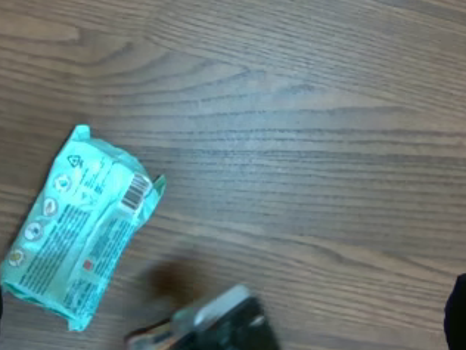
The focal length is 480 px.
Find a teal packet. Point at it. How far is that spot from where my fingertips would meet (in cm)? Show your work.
Where the fingertips would meet: at (213, 295), depth ≈ 9.5 cm
Teal packet: at (101, 195), depth ≈ 33.3 cm
Forward = object depth − fingertip depth = 33.3 − 9.5 = 23.8 cm
Right of the fingertips ≈ -8.1 cm
Down from the fingertips ≈ 1.5 cm
Total distance = √(forward² + right² + down²) = √(23.8² + (-8.1)² + 1.5²) = 25.2 cm
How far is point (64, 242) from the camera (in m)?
0.323
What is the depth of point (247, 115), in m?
0.374
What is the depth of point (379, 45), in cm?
39.7
